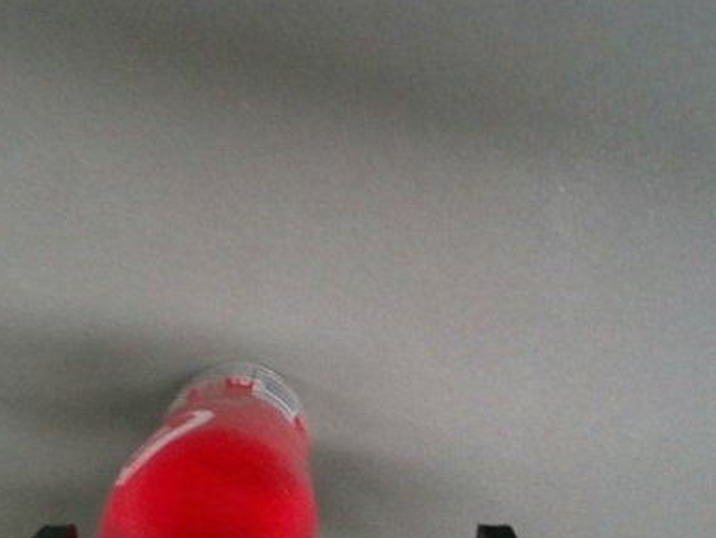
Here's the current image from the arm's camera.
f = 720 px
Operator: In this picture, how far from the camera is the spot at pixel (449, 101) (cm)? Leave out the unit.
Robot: 27.7
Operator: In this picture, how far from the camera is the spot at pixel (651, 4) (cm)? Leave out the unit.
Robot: 28.7
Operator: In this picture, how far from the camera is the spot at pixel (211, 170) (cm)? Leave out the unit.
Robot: 26.6
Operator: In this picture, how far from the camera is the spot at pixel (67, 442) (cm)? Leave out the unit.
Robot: 26.1
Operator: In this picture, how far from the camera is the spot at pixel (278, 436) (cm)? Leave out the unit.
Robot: 18.4
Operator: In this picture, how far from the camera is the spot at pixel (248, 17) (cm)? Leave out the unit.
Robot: 26.7
